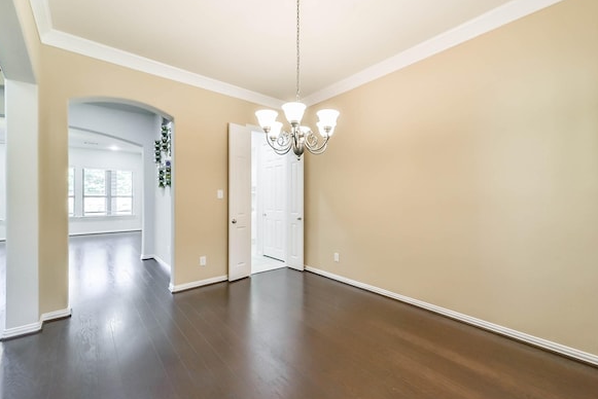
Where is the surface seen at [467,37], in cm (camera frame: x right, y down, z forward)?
(174, -167, 256)

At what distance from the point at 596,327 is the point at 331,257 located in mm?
2815

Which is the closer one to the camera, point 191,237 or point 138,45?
point 138,45

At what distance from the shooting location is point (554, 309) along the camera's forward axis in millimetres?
2159

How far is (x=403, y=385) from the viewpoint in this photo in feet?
6.00

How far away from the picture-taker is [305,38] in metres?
2.75

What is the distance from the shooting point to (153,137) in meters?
5.34

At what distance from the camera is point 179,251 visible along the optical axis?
359 centimetres

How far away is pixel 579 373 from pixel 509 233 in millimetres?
1093

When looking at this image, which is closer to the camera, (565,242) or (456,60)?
(565,242)

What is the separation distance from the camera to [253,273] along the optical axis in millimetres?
4444

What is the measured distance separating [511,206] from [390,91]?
1.91 m

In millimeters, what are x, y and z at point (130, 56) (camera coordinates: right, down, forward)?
(-2053, -1752, 3121)

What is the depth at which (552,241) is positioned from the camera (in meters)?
2.15

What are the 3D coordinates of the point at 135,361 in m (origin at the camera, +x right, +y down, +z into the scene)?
(-1.30, 1.29, 2.10)

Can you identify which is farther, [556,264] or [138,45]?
[138,45]

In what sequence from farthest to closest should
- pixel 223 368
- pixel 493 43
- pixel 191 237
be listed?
pixel 191 237, pixel 493 43, pixel 223 368

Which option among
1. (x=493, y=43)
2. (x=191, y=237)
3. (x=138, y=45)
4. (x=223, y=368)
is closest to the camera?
(x=223, y=368)

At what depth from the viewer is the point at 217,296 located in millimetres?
3420

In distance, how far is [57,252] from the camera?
2.79 metres

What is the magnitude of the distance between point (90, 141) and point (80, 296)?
19.6 ft

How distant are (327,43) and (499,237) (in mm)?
2694

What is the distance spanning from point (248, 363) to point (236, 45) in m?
3.20
